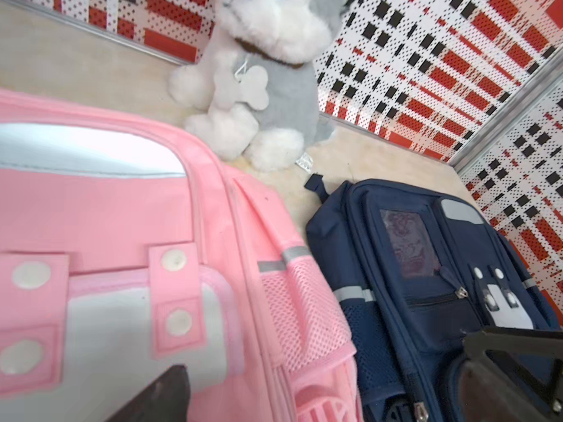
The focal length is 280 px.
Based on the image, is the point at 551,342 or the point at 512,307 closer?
the point at 551,342

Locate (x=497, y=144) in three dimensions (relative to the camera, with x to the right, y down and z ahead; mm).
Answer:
(524, -152, 619)

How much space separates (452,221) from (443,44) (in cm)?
33.6

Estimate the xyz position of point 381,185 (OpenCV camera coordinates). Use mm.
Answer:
(130, -30, 346)

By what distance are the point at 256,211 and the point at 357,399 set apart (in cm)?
15.1

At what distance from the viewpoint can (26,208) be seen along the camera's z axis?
162 mm

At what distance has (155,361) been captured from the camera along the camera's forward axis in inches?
5.76

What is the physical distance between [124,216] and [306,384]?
0.15 metres

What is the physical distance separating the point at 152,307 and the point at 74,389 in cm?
4.1

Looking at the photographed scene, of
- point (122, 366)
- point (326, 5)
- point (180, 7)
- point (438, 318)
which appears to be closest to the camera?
point (122, 366)

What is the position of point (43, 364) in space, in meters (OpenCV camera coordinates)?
(-0.099, 0.061, 0.133)

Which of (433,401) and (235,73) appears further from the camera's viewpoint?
(235,73)

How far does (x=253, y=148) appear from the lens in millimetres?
330

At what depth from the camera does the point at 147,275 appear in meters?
0.17

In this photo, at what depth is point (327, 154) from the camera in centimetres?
44.1

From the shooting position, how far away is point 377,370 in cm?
21.5

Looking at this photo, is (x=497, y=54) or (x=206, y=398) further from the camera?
(x=497, y=54)

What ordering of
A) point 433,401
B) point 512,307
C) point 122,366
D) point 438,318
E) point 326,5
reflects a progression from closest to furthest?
point 122,366 → point 433,401 → point 326,5 → point 438,318 → point 512,307

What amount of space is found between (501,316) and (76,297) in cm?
40.4

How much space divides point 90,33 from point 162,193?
1.015ft

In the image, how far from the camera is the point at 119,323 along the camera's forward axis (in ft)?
0.49

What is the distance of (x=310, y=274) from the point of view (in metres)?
0.22

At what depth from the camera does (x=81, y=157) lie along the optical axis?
19.0 cm
